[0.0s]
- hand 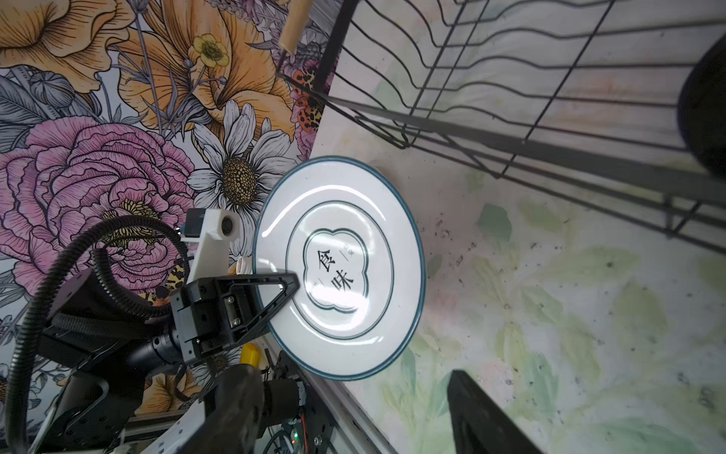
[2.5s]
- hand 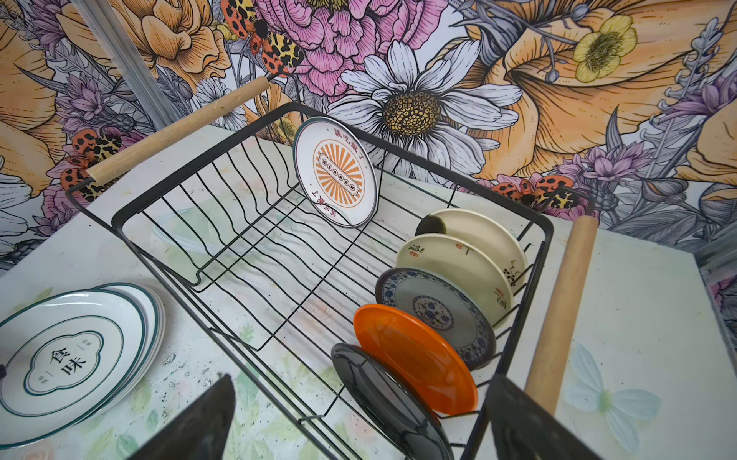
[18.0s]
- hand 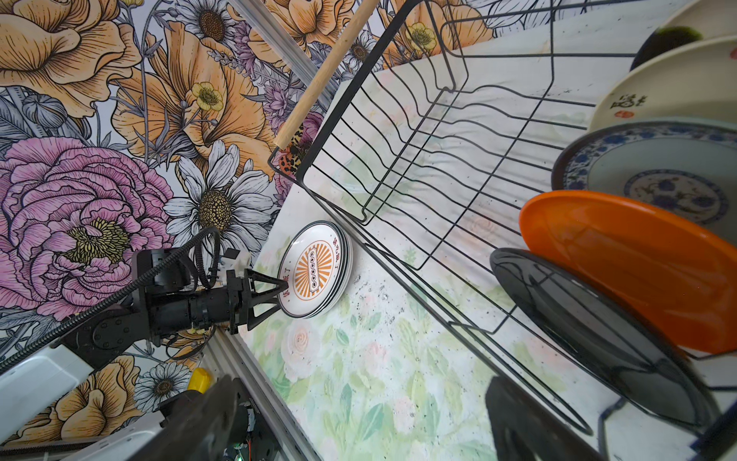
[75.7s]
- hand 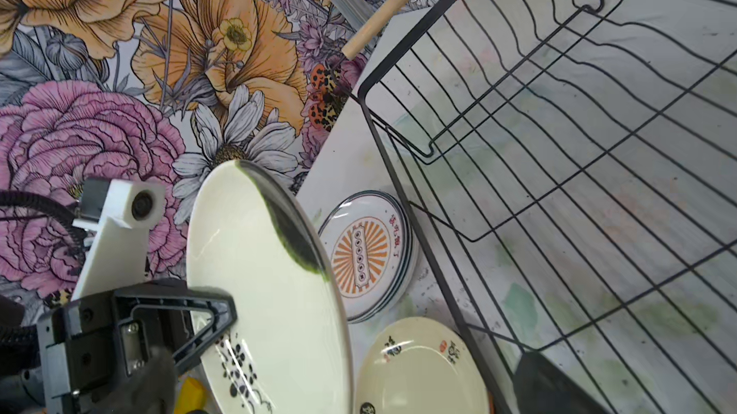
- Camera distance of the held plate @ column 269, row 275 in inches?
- about 7 inches
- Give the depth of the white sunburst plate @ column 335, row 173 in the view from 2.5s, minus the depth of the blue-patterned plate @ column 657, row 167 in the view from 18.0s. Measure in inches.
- 10 inches
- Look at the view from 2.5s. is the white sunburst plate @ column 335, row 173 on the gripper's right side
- no
